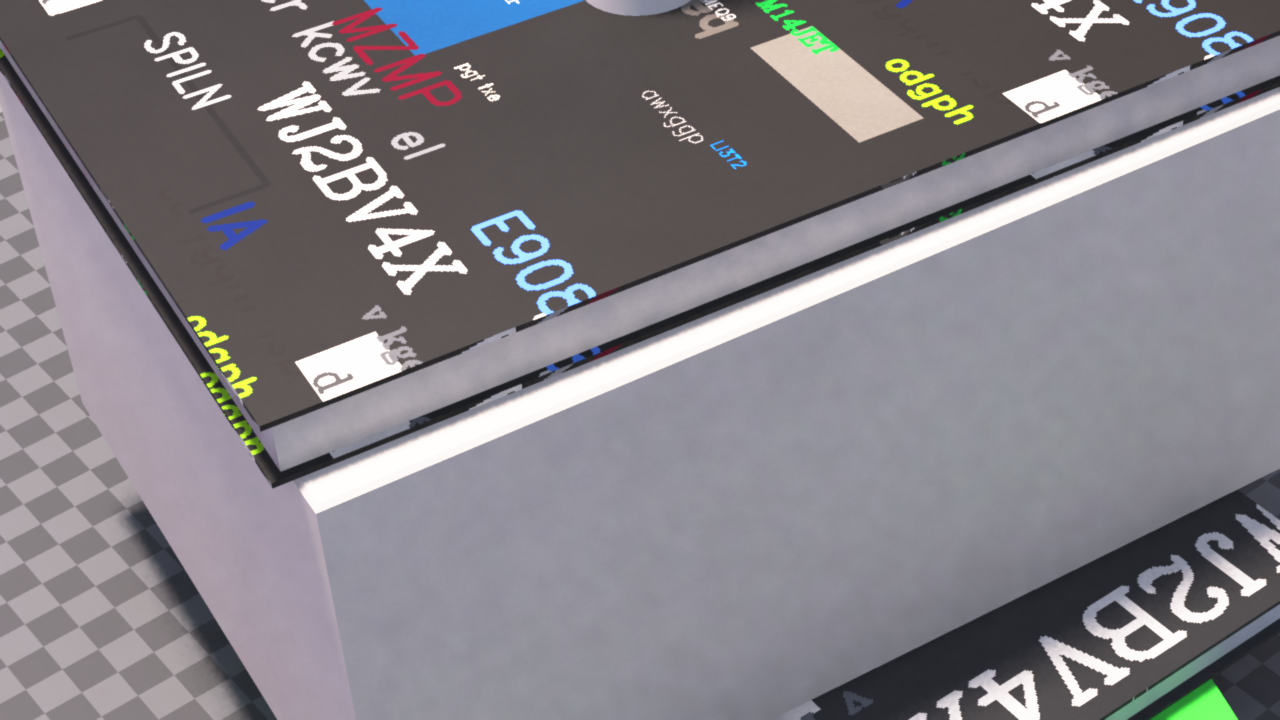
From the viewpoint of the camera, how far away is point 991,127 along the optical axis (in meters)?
0.35

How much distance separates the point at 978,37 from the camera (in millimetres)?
373

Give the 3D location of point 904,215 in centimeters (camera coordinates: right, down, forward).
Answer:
(4.1, -2.2, 35.2)

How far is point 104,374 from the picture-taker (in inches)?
16.96

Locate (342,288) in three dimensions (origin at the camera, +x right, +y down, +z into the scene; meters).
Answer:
(-0.043, -0.010, 0.331)

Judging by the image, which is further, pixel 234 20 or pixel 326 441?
pixel 234 20

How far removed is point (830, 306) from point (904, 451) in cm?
4.0

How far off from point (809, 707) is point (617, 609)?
0.188ft

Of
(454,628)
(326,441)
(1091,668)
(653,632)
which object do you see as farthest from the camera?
(1091,668)

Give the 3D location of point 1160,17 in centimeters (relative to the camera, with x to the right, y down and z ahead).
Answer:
(8.5, -5.6, 37.5)

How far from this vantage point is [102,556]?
0.48 m

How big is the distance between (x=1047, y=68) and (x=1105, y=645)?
0.11 m

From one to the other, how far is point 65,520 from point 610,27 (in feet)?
0.61

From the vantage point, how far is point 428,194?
34.7 centimetres

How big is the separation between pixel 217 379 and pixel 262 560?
39mm

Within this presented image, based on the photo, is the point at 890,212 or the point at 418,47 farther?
the point at 418,47

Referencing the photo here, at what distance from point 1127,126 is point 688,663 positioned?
0.369 feet

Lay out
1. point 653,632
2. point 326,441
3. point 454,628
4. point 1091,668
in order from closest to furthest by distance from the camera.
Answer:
1. point 326,441
2. point 454,628
3. point 653,632
4. point 1091,668

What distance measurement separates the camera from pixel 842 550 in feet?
1.25

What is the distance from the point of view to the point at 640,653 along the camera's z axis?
0.37 m

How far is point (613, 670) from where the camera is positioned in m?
0.37

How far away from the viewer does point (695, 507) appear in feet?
1.16
